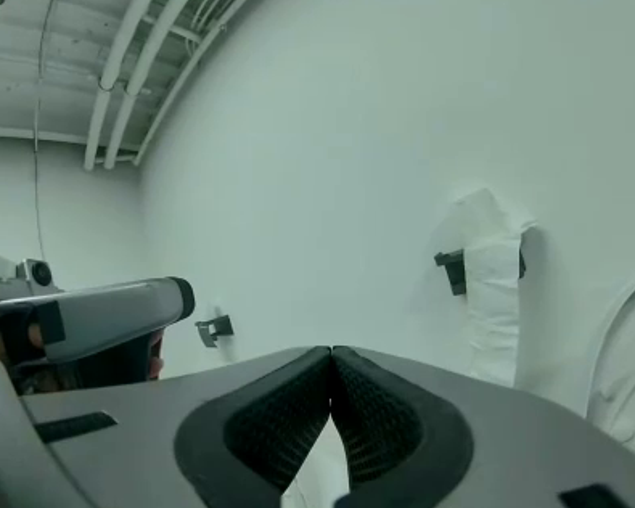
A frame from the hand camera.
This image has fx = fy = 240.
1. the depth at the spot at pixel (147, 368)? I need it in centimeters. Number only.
12.9
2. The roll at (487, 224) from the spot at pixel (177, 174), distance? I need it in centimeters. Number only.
160.4
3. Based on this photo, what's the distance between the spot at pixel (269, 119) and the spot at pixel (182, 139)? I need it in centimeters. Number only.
84.5
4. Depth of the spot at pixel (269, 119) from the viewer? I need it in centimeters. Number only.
83.1
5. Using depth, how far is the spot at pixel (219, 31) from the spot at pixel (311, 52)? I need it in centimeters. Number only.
73.1
